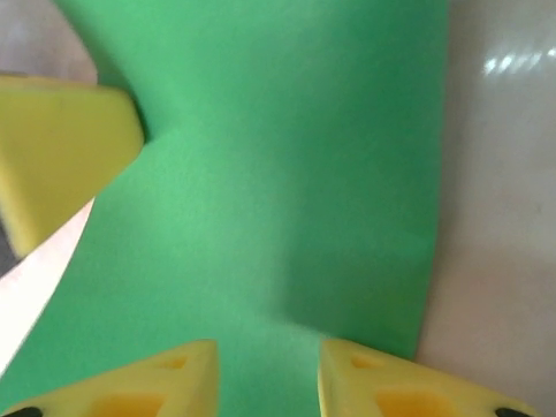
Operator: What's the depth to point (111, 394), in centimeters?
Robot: The distance from the camera to point (111, 394) is 7.0 centimeters.
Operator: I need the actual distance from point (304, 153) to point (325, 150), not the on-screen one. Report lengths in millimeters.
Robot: The vector from point (304, 153) to point (325, 150) has a length of 5 millimeters.
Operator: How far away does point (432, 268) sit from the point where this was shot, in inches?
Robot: Point (432, 268) sits 3.0 inches from the camera.
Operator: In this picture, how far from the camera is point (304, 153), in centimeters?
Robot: The camera sees point (304, 153) at a depth of 8.4 centimeters.
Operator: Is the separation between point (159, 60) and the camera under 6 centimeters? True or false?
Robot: false
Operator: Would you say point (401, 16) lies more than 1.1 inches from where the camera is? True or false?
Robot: true
